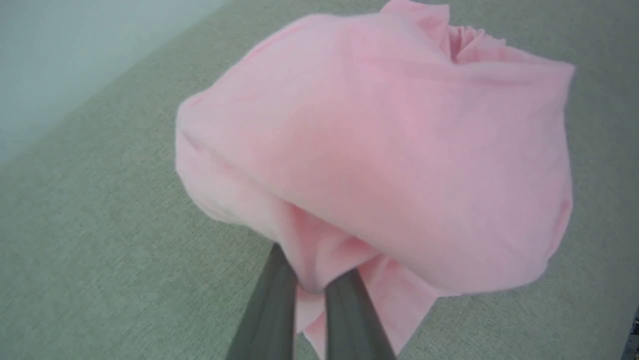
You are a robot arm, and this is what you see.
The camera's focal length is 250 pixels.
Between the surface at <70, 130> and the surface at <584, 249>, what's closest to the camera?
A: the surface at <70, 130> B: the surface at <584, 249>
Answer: B
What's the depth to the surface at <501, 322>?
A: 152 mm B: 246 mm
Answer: A
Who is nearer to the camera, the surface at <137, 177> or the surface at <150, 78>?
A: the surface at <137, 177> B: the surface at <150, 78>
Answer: A
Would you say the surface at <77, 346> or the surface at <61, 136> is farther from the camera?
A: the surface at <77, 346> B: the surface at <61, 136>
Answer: B
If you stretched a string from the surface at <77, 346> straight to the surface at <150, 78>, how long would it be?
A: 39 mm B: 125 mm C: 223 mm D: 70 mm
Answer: C
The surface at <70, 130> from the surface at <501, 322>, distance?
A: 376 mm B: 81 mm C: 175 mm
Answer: A
